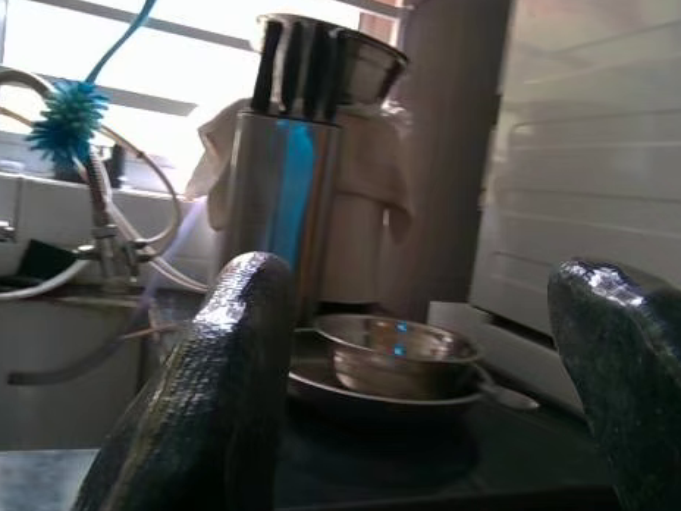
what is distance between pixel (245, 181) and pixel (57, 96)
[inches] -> 8.0 inches.
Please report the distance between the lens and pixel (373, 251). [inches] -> 30.1 inches.
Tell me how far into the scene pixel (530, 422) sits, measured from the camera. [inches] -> 19.5 inches.
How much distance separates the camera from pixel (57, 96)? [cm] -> 58.6 centimeters.
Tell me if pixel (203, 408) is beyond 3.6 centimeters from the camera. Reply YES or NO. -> YES.
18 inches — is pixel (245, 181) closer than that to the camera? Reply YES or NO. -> NO.
